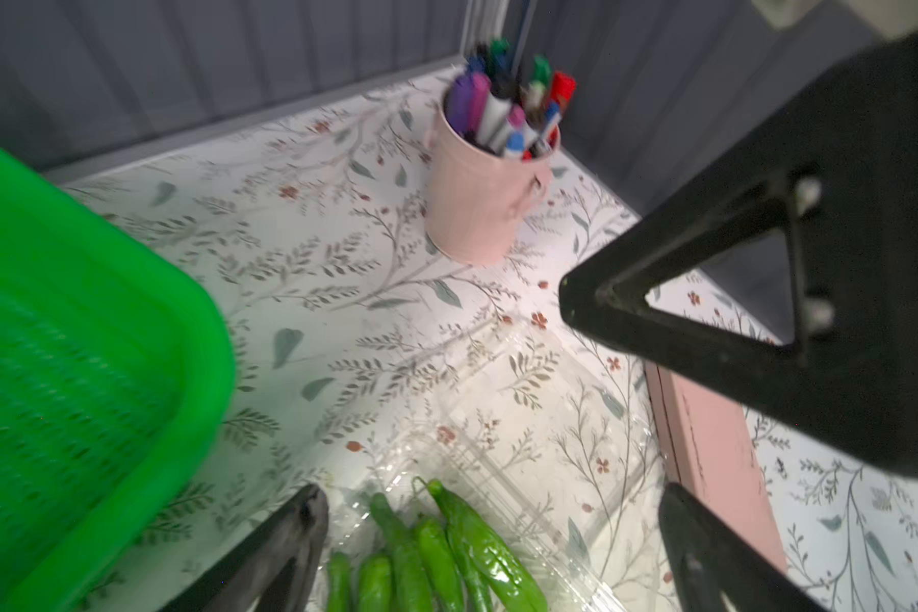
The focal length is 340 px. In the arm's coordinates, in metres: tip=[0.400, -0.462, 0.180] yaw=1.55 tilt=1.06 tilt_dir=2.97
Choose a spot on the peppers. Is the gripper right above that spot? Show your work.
Peppers: pixel (424, 550)
Spot straight below the gripper: (431, 520)
Gap right in the picture ≈ -0.003 m
Gap up in the picture ≈ -0.014 m
Picture right, in the arm's axes = (cos(yaw), sin(yaw)) = (cos(1.55), sin(1.55)) = (0.021, 1.000)
Picture up, in the arm's axes = (-sin(yaw), cos(yaw)) = (-1.000, 0.021)
Move = gap right × picture right + gap up × picture up = -0.003 × (0.021, 1.000) + (-0.014) × (-1.000, 0.021) = (0.014, -0.003) m
Target = tip + move = (0.400, -0.462) + (0.014, -0.003) = (0.414, -0.465) m
Distance to move = √(0.014² + (-0.003)²) = 0.014 m
Lined up (within 0.02 m)? 0.014 < 0.02, so yes
